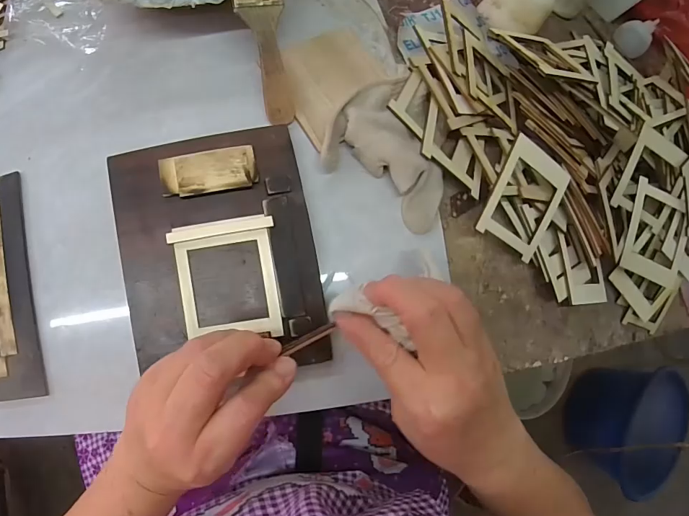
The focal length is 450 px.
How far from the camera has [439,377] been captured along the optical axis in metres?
0.23

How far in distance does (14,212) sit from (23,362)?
0.420 feet

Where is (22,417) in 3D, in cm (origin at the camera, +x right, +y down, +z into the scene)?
(-26.1, 12.9, 27.7)

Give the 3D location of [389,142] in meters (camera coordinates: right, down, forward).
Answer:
(0.039, -0.090, 0.343)

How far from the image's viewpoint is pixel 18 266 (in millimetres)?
287

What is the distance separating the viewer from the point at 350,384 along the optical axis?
346 mm

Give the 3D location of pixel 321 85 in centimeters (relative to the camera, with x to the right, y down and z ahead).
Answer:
(-1.0, -14.5, 35.7)

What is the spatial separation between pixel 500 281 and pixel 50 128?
419 millimetres

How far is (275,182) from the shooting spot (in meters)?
0.33

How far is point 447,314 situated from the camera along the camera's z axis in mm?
229

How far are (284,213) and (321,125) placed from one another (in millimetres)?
86

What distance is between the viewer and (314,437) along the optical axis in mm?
414

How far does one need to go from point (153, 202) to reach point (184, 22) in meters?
0.18

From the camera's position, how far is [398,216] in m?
0.36

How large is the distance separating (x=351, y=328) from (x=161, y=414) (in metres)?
0.12

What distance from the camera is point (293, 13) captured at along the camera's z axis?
0.37 m

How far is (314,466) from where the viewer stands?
0.40 m

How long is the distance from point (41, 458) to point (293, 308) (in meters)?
0.93
